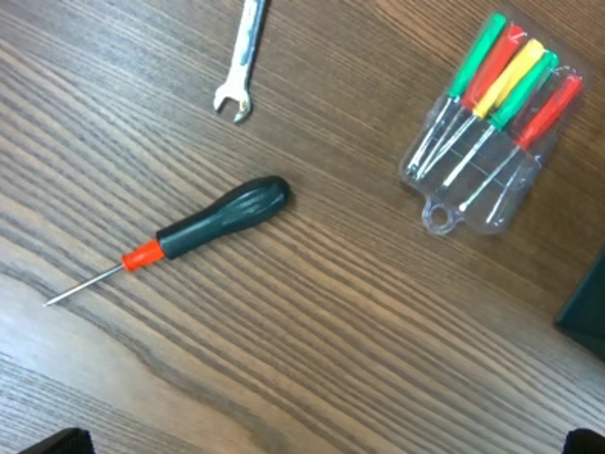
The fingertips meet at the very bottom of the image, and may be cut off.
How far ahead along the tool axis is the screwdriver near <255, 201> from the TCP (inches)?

Still 7.3in.

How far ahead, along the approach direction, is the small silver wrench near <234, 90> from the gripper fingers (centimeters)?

It's 21.8cm.

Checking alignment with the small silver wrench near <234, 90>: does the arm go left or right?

Easy: left.

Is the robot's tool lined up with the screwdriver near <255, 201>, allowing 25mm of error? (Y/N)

N

